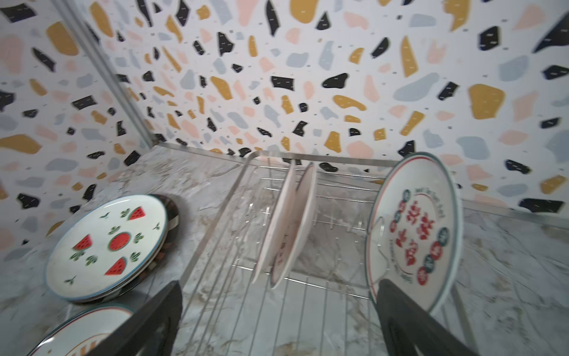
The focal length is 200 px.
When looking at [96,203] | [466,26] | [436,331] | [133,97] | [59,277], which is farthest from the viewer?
[133,97]

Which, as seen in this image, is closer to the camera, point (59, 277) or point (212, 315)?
point (212, 315)

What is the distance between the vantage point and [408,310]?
2.89 inches

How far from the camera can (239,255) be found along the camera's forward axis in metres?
0.383

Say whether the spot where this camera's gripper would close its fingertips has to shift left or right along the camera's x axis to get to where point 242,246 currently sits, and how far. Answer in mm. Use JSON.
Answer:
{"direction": "left", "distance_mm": 76}

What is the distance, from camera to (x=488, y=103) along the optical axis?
12.36 inches

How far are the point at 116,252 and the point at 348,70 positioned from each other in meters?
0.540

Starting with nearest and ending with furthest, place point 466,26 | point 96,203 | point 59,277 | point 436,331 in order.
point 436,331 < point 466,26 < point 59,277 < point 96,203

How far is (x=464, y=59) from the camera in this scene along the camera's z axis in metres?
0.292

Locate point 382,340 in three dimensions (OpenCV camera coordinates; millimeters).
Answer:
(141, 210, 275)

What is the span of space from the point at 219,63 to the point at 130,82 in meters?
0.335

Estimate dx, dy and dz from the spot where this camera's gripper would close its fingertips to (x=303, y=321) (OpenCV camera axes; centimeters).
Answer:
(3.5, 15.2, 20.5)

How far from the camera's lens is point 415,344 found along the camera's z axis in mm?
70

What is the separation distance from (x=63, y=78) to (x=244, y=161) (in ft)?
1.604

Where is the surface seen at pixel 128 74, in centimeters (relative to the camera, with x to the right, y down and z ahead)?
(-43.3, -27.2, 56.6)

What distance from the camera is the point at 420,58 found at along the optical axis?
311 mm

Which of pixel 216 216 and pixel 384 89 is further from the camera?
pixel 216 216

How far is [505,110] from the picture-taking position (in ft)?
1.020

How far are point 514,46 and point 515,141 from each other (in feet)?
0.484

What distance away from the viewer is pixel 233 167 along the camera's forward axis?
56.3 centimetres

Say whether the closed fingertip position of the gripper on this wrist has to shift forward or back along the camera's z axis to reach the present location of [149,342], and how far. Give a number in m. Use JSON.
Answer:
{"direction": "back", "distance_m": 0.021}

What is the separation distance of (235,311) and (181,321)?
8.8cm

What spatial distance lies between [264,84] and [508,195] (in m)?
0.534

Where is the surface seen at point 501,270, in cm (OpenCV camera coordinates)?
(35.3, 13.8, 31.6)

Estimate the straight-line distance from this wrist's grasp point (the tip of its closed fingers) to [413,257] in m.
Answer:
0.220

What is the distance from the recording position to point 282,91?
1.424 feet

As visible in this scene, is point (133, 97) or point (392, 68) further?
point (133, 97)
